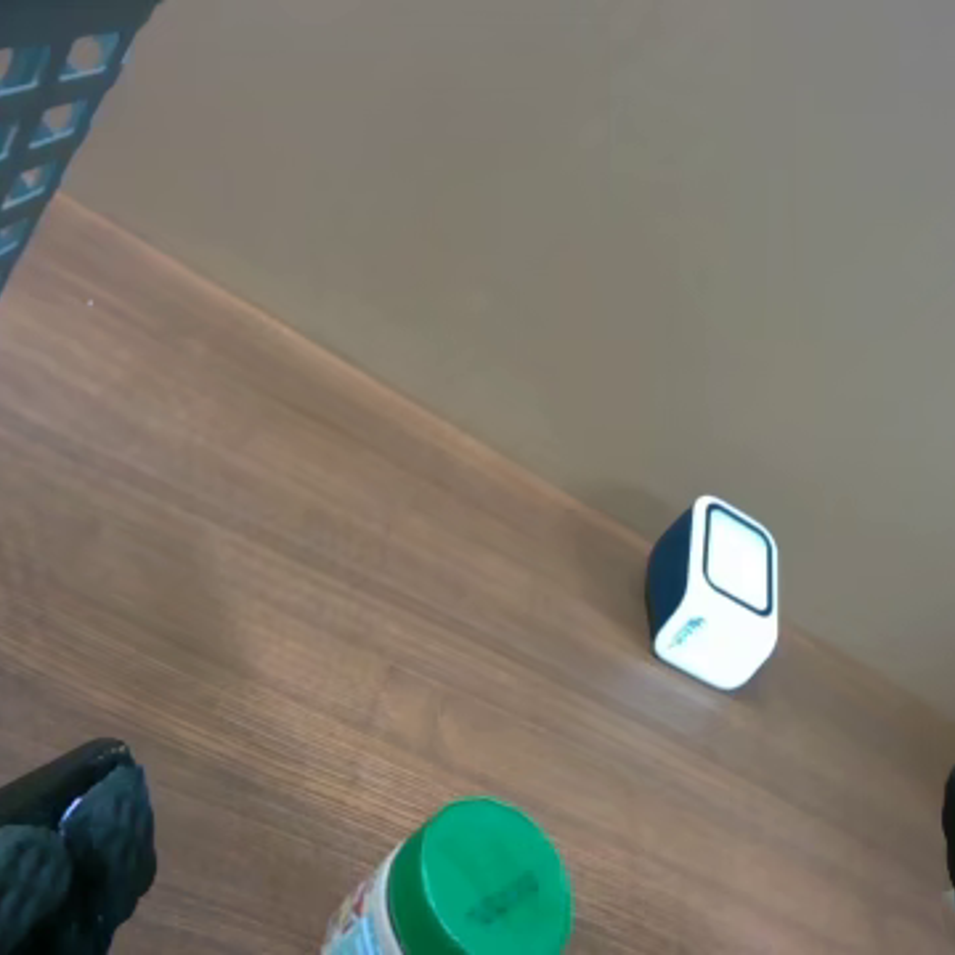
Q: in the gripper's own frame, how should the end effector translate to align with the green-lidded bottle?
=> 30 millimeters left, 108 millimeters down
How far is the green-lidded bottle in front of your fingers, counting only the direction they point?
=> 73 millimeters
